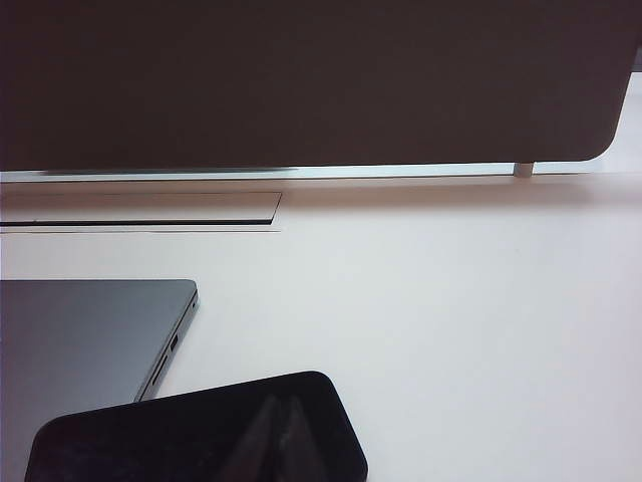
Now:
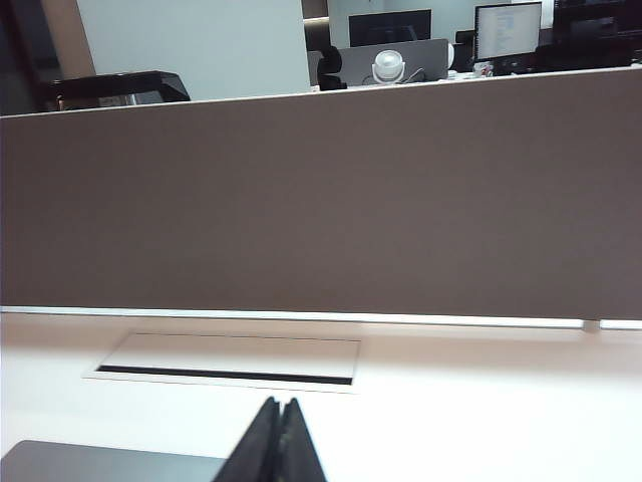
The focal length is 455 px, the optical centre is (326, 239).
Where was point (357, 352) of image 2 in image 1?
[277, 201]
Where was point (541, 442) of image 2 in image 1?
[469, 255]
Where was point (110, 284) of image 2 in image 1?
out of view
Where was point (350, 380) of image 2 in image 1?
[270, 221]
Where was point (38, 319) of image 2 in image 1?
out of view
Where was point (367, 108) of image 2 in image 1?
out of view
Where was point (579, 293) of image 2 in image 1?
[510, 130]
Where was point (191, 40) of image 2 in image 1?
out of view
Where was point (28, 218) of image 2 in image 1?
out of view
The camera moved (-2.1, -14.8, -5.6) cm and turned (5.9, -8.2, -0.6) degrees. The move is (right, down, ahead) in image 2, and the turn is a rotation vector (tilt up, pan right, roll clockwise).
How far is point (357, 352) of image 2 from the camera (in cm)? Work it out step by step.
In image 1: (277, 201)
Lens distortion: small
Without the rotation = (277, 201) rotated by (-5.9, 8.2, 0.6) degrees = (343, 248)
Parallax in y = 248 − 352 = -104 px
Pixels from centre = 248 − 239 = 9 px
Depth = (focal length × move down − pixels from centre × move ahead) / parallax = (455 × (-14.8) − 9 × (-5.6)) / (-104) = (-6734 − (-50.4)) / (-104) = -6683.6 / (-104) = 64.3 cm
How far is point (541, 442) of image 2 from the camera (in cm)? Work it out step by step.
In image 1: (469, 255)
Lens distortion: small
Without the rotation = (469, 255) rotated by (-5.9, 8.2, 0.6) degrees = (546, 307)
Parallax in y = 307 − 442 = -135 px
Pixels from centre = 307 − 239 = 68 px
Depth = (focal length × move down − pixels from centre × move ahead) / parallax = (455 × (-14.8) − 68 × (-5.6)) / (-135) = (-6734 − (-380.8)) / (-135) = -6353.2 / (-135) = 47.1 cm
